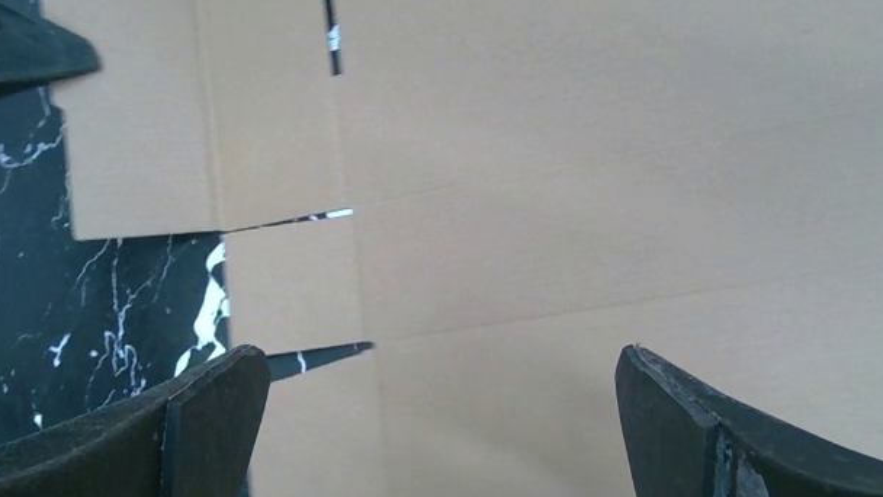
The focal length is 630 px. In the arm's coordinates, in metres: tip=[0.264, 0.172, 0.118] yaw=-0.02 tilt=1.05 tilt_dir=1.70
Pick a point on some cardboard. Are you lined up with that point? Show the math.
Cardboard: pixel (702, 144)
Spot straight below the gripper: (513, 369)
Offset right in the picture ≈ 0.074 m
Offset up in the picture ≈ 0.085 m
Picture right, in the arm's axes = (cos(yaw), sin(yaw)) = (cos(-0.02), sin(-0.02)) = (1.000, -0.020)
Picture up, in the arm's axes = (-sin(yaw), cos(yaw)) = (0.020, 1.000)
Move = offset right × picture right + offset up × picture up = 0.074 × (1.000, -0.020) + 0.085 × (0.020, 1.000) = (0.076, 0.084) m
Target = tip + move = (0.264, 0.172) + (0.076, 0.084) = (0.340, 0.256) m
Length of the move = √(0.076² + 0.084²) = 0.113 m
Lined up (within 0.02 m)? 0.113 ≥ 0.02, so no
